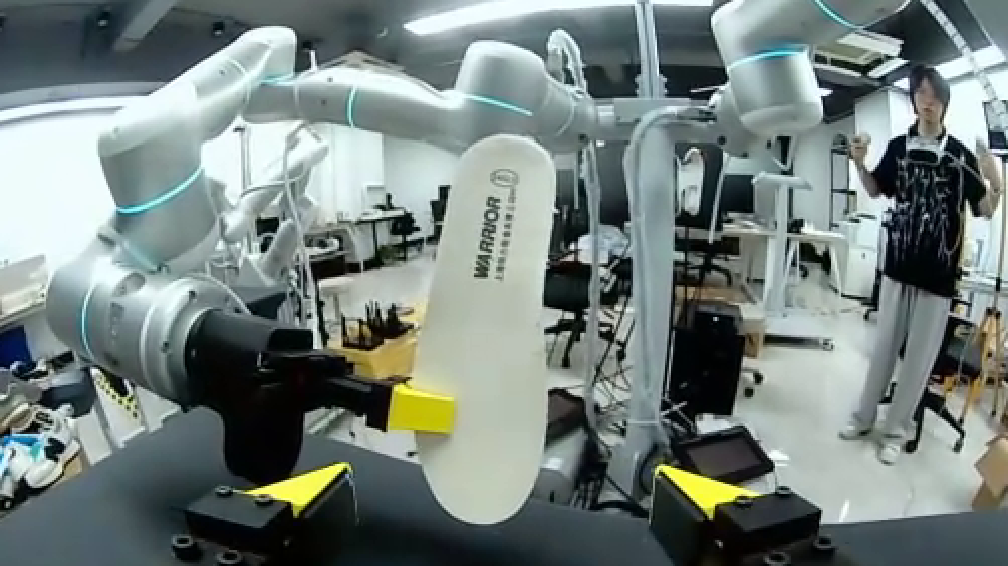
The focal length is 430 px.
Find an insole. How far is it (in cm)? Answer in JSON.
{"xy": [486, 356], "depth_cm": 25.4}
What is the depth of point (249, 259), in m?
1.720
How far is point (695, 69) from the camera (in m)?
4.331
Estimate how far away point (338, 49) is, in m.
4.429
